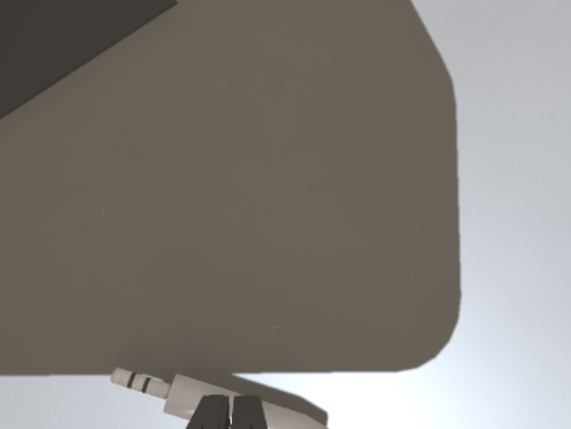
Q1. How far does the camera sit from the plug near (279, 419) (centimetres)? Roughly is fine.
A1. It's about 11cm away.

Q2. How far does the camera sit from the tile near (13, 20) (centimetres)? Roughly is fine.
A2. It's about 11cm away.

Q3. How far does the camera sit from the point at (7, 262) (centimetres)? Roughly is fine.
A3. It's about 11cm away.

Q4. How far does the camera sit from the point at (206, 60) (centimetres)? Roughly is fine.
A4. It's about 11cm away.

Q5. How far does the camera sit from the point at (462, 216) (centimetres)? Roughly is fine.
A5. It's about 12cm away.

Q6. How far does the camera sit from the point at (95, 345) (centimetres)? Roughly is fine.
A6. It's about 12cm away.

